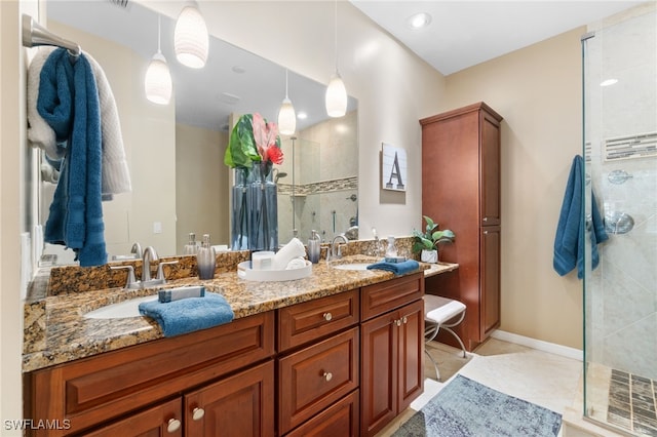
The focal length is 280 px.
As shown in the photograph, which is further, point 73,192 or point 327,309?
point 327,309

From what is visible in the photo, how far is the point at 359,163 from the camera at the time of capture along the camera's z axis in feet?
7.12

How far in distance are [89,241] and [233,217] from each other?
31.0 inches

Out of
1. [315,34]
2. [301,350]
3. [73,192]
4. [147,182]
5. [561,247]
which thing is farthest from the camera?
[561,247]

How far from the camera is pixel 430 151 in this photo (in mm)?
2746

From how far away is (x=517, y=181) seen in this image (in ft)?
8.72

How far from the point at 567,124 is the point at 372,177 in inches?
69.6

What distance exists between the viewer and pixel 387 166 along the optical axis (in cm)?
240

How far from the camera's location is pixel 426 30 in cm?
242

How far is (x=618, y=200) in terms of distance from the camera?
2.01 meters

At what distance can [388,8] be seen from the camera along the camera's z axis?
2178mm

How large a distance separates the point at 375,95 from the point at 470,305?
198cm

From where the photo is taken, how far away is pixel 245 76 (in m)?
1.58

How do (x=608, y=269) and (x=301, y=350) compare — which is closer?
(x=301, y=350)

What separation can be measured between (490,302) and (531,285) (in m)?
0.42

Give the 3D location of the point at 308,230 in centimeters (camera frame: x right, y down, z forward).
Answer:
(-13, 8, 187)

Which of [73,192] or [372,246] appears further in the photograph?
[372,246]

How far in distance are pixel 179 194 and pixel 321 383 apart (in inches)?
42.1

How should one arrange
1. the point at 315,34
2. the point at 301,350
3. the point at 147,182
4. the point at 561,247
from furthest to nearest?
the point at 561,247 → the point at 315,34 → the point at 147,182 → the point at 301,350

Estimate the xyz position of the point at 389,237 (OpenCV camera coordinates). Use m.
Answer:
(0.49, 0.15, 2.24)

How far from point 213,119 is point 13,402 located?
1.27m

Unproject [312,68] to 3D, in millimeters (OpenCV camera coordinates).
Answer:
(-107, -1015, 1879)

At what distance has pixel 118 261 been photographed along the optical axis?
45.5 inches
